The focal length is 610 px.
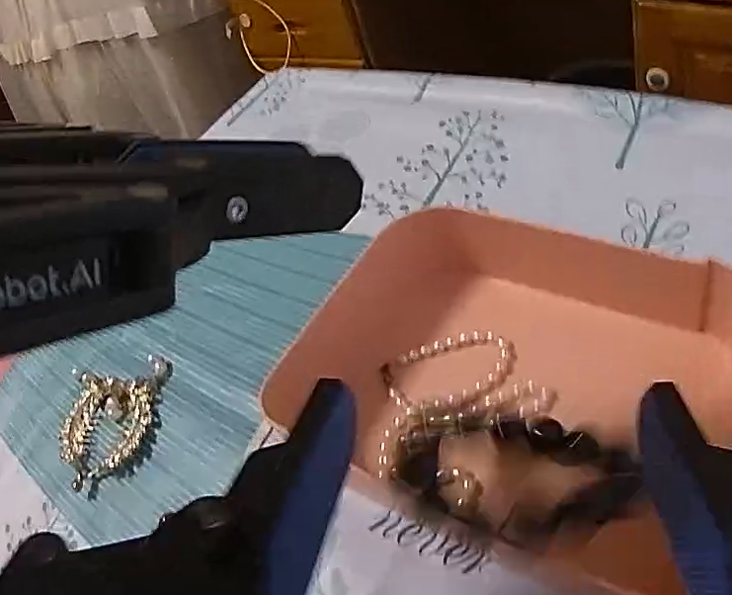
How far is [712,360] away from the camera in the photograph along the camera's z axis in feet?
0.746

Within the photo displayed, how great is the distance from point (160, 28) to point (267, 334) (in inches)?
43.41

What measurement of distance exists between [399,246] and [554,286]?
0.075 meters

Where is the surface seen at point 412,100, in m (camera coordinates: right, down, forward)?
(0.031, -0.144, 0.429)

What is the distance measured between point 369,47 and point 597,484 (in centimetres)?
98.1

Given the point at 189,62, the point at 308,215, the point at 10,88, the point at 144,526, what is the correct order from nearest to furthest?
the point at 308,215
the point at 144,526
the point at 189,62
the point at 10,88

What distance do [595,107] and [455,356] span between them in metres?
0.204

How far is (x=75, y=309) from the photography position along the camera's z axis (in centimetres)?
7.9

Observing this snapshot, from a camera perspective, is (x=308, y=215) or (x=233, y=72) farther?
(x=233, y=72)

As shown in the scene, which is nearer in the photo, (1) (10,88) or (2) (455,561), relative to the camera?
(2) (455,561)

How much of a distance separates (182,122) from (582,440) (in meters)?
1.326

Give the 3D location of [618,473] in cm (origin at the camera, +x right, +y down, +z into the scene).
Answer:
(9.1, 6.7, 20.5)

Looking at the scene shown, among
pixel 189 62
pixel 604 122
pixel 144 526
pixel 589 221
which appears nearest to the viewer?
pixel 144 526

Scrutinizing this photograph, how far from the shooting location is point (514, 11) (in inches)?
34.75

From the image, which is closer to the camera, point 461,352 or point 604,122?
point 461,352

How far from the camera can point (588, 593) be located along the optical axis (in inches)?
6.84

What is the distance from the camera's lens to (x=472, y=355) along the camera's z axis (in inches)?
10.77

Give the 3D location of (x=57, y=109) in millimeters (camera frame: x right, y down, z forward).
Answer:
(-1035, -571, 1730)

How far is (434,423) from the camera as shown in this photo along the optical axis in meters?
0.257

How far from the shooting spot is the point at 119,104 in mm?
1522

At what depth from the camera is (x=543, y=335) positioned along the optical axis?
0.874 feet

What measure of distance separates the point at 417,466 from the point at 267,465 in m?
0.158

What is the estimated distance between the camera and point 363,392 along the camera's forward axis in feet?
0.910
